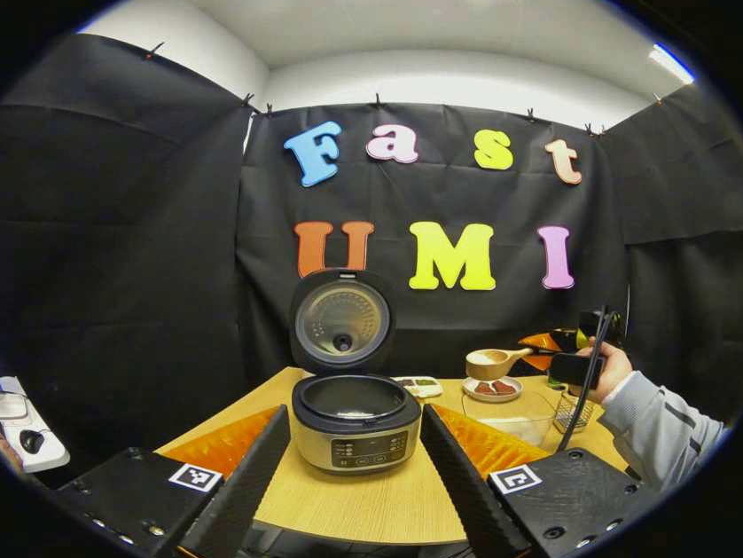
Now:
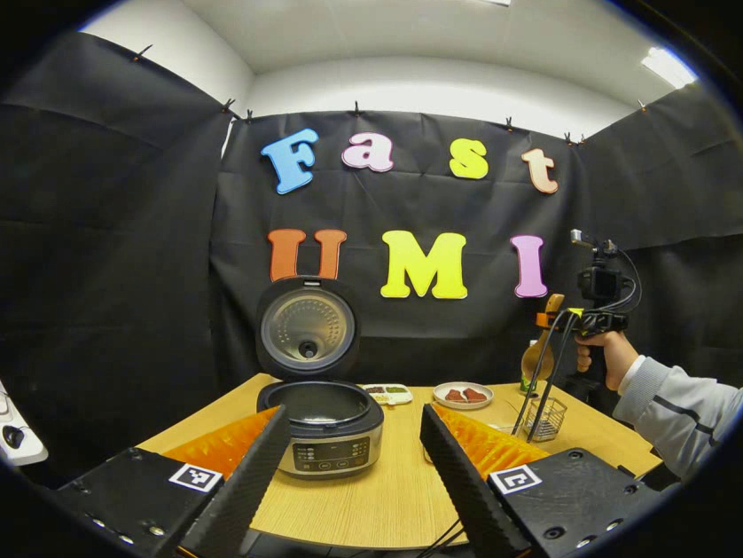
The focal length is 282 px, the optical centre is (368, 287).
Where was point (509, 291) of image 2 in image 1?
[537, 282]
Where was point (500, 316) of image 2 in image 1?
[529, 307]
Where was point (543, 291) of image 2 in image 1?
[570, 282]
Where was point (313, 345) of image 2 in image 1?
[348, 338]
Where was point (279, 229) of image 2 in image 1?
[306, 222]
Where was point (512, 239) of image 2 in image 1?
[539, 230]
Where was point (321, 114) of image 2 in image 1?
[342, 107]
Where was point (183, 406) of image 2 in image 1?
[210, 401]
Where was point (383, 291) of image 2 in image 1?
[412, 283]
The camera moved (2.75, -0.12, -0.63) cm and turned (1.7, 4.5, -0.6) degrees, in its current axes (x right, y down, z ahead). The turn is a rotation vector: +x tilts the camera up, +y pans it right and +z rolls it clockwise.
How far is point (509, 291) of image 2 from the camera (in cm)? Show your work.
Match in image 1: (537, 282)
Lens distortion: too large to triangulate
Depth by eye ≈ 106.0 cm
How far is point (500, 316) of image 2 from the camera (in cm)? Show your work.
Match in image 1: (529, 307)
Lens distortion: too large to triangulate
Depth by eye ≈ 105.6 cm
